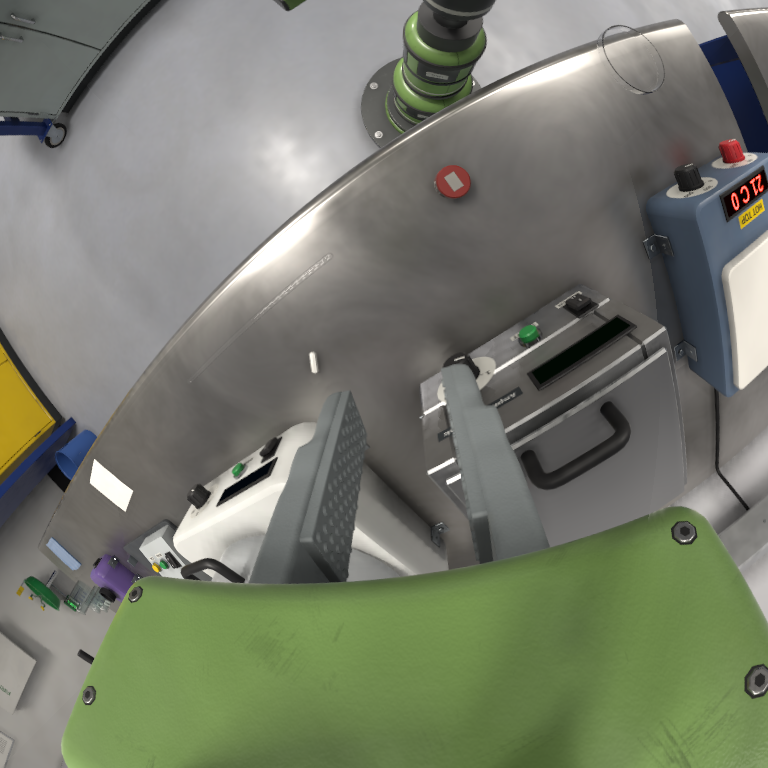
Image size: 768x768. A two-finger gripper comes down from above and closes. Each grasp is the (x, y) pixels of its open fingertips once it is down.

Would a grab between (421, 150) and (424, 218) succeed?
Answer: No

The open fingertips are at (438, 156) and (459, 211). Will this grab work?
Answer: Yes

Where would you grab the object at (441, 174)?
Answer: [[435, 160], [465, 206]]

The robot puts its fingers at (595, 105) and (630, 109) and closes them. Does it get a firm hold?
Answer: No

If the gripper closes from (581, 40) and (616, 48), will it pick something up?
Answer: Yes

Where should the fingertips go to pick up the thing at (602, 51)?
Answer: [[613, 92], [615, 62]]

